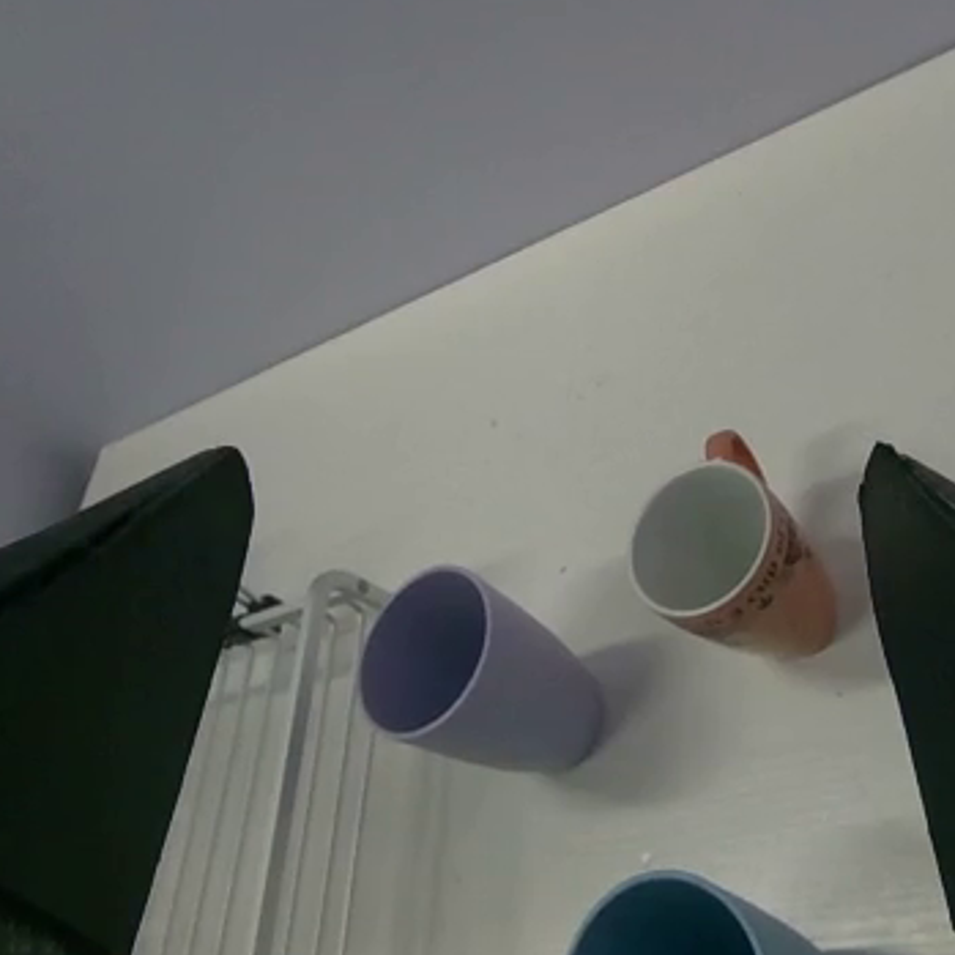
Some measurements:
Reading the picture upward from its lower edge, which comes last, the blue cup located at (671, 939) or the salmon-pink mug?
The salmon-pink mug.
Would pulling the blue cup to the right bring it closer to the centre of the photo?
No.
